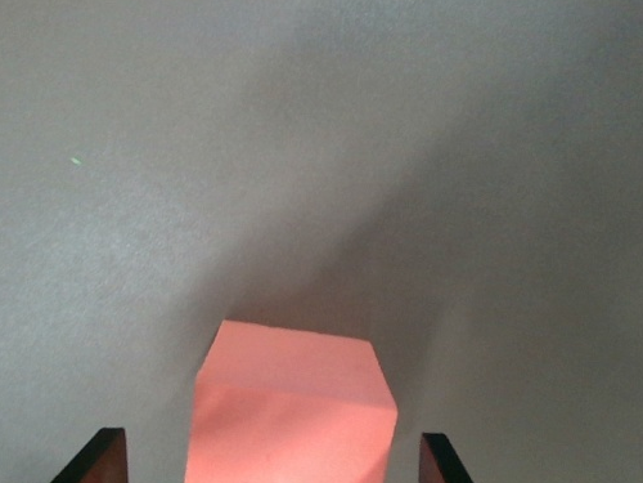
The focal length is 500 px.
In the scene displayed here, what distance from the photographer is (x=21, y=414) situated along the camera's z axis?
0.662ft

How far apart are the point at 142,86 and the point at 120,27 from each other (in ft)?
0.071

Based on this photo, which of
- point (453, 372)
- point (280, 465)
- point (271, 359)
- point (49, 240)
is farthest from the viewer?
point (453, 372)

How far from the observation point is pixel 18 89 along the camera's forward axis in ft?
0.601

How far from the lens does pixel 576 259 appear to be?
0.210 meters

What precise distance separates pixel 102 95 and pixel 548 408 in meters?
0.226

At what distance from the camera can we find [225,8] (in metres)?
0.185

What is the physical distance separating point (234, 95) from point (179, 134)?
2.6cm

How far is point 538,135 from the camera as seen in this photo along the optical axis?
0.201 m

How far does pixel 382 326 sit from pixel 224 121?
10.4 cm

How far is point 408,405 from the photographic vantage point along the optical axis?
0.705 ft

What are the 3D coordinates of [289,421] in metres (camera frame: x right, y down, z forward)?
(-0.010, 0.055, 0.149)

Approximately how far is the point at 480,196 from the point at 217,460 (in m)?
0.139

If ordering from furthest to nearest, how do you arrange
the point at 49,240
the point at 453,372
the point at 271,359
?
the point at 453,372 > the point at 49,240 > the point at 271,359

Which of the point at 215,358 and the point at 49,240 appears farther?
the point at 49,240

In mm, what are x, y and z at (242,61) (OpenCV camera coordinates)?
(-30, -67, 188)

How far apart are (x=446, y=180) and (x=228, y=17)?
4.07 inches

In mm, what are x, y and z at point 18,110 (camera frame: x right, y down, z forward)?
(-113, -49, 184)

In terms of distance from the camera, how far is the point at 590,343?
0.711ft

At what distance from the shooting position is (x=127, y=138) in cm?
18.9

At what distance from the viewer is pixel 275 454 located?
150 mm

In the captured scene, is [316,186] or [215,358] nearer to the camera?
[215,358]
